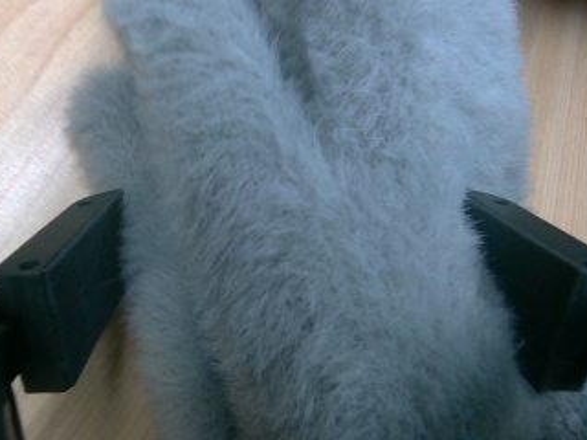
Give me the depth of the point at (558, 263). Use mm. 74
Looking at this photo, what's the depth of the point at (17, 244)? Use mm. 90
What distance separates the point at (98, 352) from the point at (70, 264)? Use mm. 29
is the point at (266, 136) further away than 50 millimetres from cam yes
